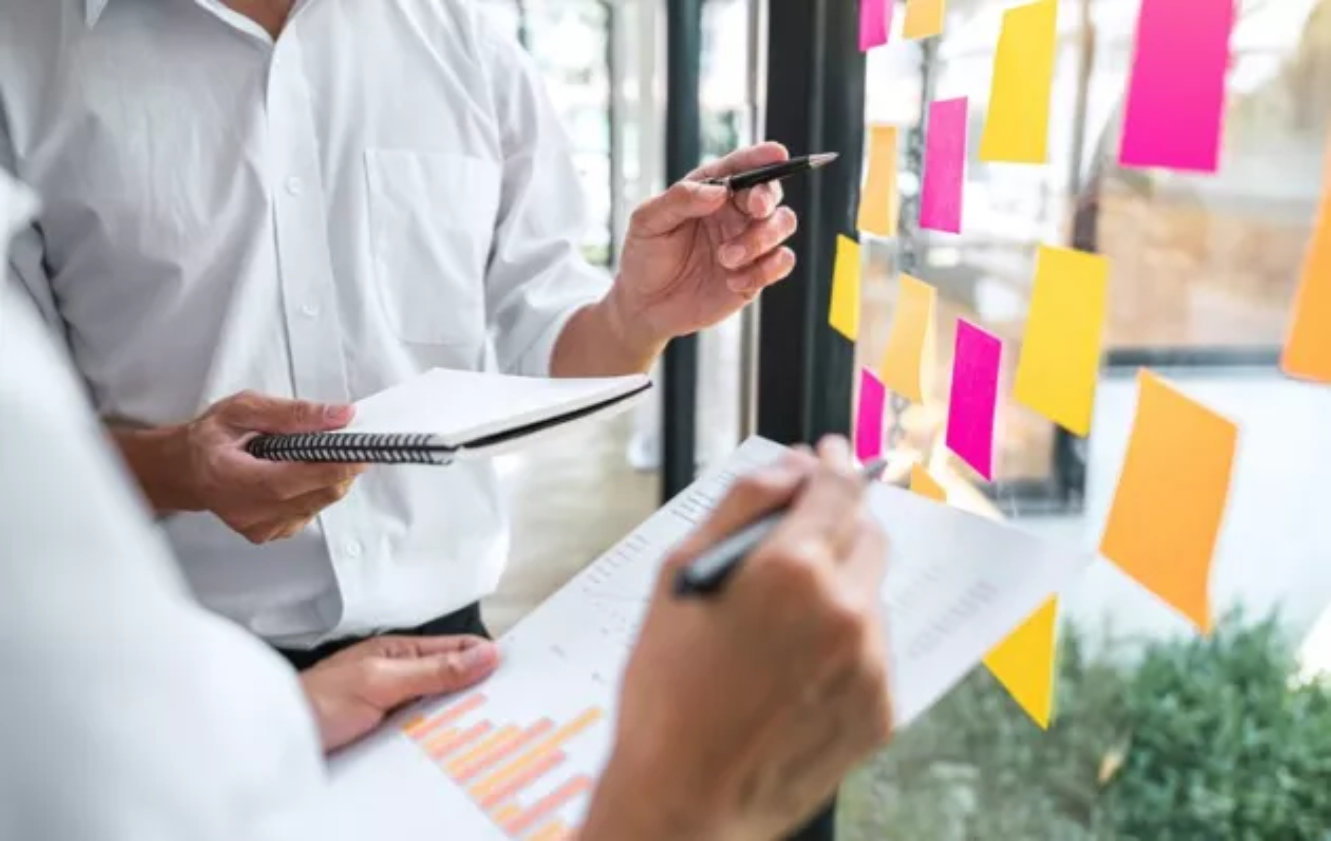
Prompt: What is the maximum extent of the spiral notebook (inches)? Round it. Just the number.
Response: 7

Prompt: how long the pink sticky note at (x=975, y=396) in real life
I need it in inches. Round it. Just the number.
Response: 3

